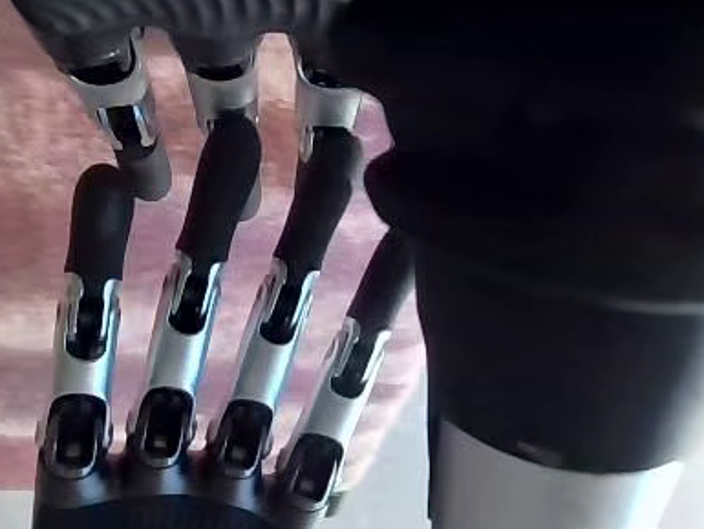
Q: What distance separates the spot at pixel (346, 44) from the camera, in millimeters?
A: 69 mm
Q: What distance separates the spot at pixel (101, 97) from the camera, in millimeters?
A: 131 mm
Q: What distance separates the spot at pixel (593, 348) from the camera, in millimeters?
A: 66 mm
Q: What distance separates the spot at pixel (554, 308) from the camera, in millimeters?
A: 65 mm
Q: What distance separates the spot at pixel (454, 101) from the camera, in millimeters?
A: 63 mm
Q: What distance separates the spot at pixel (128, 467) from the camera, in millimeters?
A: 140 mm
